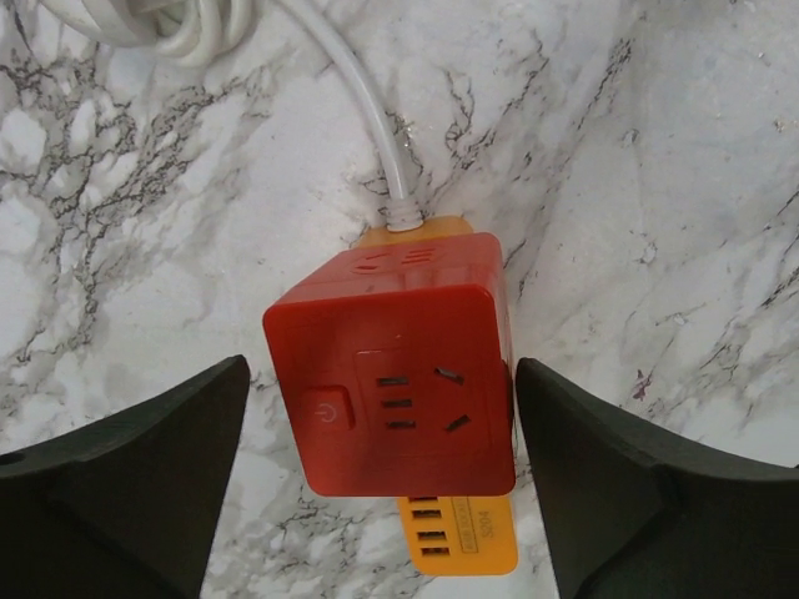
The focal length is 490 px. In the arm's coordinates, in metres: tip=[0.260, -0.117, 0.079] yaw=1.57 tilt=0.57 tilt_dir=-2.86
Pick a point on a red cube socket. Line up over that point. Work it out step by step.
Red cube socket: pixel (400, 387)
Going straight down, the gripper lands at: (381, 367)
Gap right in the picture ~ 0.011 m
Gap up in the picture ~ 0.007 m, ignoring height (the point only appears below the landing spot because of the viewpoint)
Picture right, in the arm's axes = (cos(yaw), sin(yaw)) = (cos(1.57), sin(1.57)) = (0.001, 1.000)
Picture up, in the arm's axes = (-sin(yaw), cos(yaw)) = (-1.000, 0.001)
Move = gap right * picture right + gap up * picture up = 0.011 * (0.001, 1.000) + 0.007 * (-1.000, 0.001) = (-0.007, 0.011) m
New position = tip + move = (0.260, -0.117) + (-0.007, 0.011) = (0.253, -0.106) m
Distance to move = sqrt((-0.007)**2 + 0.011**2) = 0.013 m
Lined up already (within 0.02 m)? 0.013 < 0.02, so yes
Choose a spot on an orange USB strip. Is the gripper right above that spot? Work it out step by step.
Orange USB strip: pixel (465, 537)
Going straight down, the gripper lands at: (381, 367)
Gap right in the picture ~ 0.027 m
Gap up in the picture ~ -0.100 m
Picture right, in the arm's axes = (cos(yaw), sin(yaw)) = (cos(1.57), sin(1.57)) = (0.001, 1.000)
Picture up, in the arm's axes = (-sin(yaw), cos(yaw)) = (-1.000, 0.001)
Move = gap right * picture right + gap up * picture up = 0.027 * (0.001, 1.000) + (-0.100) * (-1.000, 0.001) = (0.100, 0.027) m
New position = tip + move = (0.260, -0.117) + (0.100, 0.027) = (0.360, -0.090) m
Distance to move = sqrt(0.100**2 + 0.027**2) = 0.104 m
Lined up (within 0.02 m)? 0.104 >= 0.02, so no
